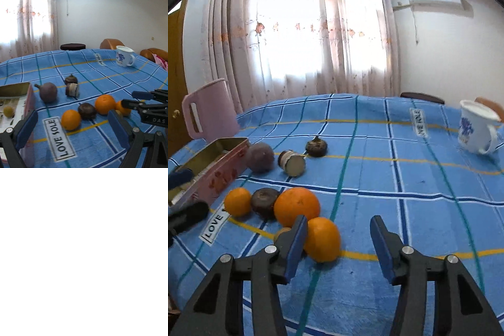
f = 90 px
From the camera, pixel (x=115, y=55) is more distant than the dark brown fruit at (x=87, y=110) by 36.2 centimetres.
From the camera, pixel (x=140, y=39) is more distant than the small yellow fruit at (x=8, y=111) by 201.9 centimetres.
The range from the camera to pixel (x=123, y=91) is 27.6 centimetres.
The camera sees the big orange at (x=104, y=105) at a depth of 18.8 centimetres.
